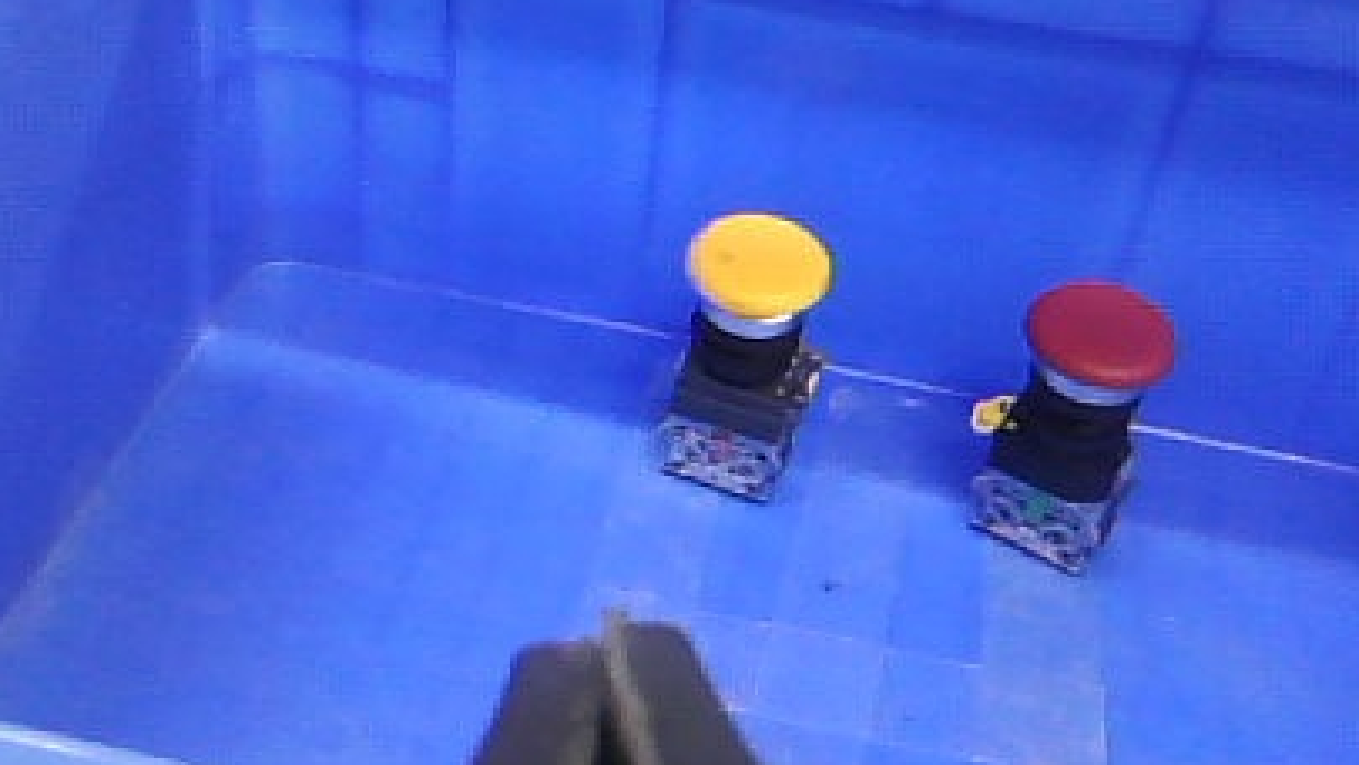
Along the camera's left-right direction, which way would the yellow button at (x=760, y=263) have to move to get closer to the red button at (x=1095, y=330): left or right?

Right

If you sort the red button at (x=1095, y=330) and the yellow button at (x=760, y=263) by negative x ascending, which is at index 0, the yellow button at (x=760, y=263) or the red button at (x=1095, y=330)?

The red button

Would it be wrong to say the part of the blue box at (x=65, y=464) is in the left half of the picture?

No

